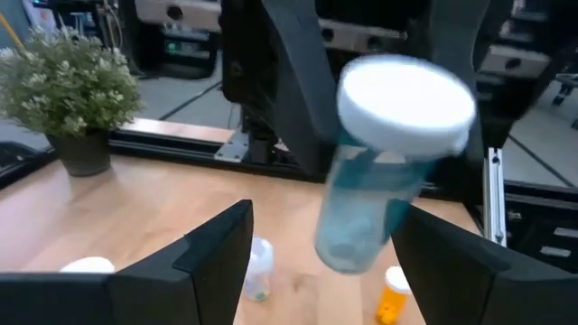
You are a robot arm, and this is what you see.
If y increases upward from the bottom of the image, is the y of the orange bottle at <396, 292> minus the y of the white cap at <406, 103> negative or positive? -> negative
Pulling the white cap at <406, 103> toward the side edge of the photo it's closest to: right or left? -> right
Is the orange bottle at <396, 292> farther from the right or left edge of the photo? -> left
